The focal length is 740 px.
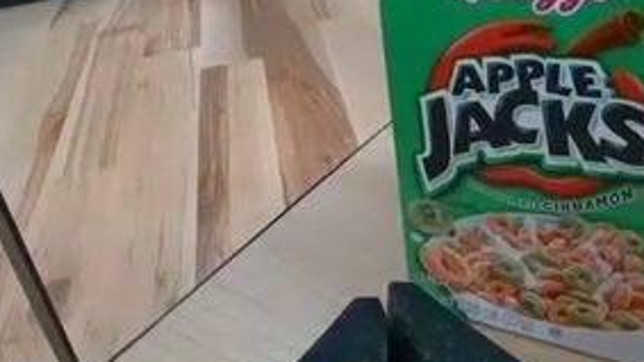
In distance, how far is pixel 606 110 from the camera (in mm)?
158

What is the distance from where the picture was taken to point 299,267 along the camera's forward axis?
10.02 inches

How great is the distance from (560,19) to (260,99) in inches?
12.85

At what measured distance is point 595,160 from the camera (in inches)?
6.57

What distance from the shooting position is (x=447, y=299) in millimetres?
214

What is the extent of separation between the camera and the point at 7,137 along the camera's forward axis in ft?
1.53

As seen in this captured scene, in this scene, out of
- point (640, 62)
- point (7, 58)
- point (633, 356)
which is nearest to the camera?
point (640, 62)

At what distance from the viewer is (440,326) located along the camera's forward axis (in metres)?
0.09

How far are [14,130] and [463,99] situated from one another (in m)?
0.38

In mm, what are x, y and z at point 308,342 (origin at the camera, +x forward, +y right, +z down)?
(225, -4, 49)

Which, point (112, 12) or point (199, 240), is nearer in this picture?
point (199, 240)

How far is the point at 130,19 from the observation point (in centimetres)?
61.7

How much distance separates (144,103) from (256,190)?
0.14 m

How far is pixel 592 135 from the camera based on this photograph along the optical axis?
0.16 metres

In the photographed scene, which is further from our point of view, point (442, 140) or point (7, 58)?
point (7, 58)

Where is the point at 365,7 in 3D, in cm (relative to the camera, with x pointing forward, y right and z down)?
(57.1, 3.3, -13.4)

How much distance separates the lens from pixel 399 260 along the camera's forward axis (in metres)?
0.25

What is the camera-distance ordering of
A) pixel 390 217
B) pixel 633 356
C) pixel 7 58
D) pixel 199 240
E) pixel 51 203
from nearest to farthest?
1. pixel 633 356
2. pixel 390 217
3. pixel 199 240
4. pixel 51 203
5. pixel 7 58

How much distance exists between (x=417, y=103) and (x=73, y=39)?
1.609ft

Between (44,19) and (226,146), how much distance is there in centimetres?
32.6

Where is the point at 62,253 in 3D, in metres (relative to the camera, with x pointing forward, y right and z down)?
(0.356, -0.126, 0.035)

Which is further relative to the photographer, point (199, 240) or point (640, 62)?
point (199, 240)

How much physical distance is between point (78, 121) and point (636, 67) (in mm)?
389
